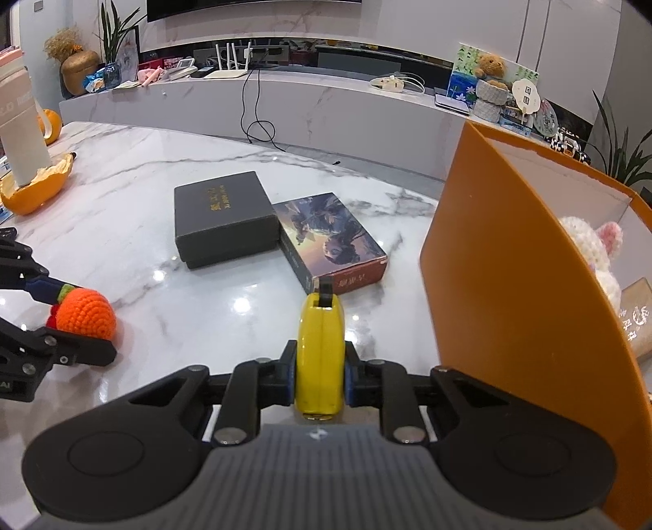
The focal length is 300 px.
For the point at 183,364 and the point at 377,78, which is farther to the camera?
the point at 377,78

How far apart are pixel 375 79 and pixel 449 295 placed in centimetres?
128.6

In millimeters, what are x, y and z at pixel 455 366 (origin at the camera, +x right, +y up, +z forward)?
(74, -50, 152)

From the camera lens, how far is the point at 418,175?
1184 millimetres

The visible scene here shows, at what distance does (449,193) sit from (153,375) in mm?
213

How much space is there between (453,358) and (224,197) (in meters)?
0.193

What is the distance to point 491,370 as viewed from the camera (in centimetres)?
11.6

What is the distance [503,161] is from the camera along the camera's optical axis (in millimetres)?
115

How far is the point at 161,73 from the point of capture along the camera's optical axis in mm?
1245

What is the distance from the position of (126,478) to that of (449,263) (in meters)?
0.184

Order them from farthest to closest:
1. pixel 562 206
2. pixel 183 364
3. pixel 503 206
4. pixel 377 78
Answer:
pixel 377 78
pixel 562 206
pixel 183 364
pixel 503 206

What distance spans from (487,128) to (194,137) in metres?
0.390

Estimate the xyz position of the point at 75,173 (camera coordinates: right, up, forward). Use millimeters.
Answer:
(-365, 151, 325)

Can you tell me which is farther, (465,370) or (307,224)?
(307,224)

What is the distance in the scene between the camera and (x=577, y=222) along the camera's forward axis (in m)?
0.113

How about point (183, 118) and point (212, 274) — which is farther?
point (183, 118)

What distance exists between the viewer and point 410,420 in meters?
0.061

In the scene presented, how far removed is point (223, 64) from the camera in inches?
47.98

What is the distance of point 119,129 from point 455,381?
63.5cm

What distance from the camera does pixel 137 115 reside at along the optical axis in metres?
1.340

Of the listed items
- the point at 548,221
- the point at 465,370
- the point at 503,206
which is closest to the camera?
the point at 548,221

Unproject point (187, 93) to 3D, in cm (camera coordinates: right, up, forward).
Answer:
(-65.9, 88.7, 119.8)

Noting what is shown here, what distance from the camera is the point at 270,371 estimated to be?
0.098 metres
